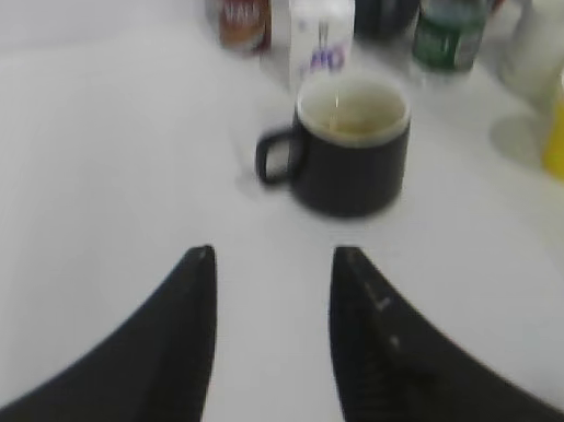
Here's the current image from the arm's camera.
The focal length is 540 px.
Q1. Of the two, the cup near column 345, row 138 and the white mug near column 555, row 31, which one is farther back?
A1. the white mug

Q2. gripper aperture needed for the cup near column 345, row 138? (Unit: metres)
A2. 0.097 m

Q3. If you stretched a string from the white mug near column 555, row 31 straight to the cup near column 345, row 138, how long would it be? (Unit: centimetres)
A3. 23.6 cm

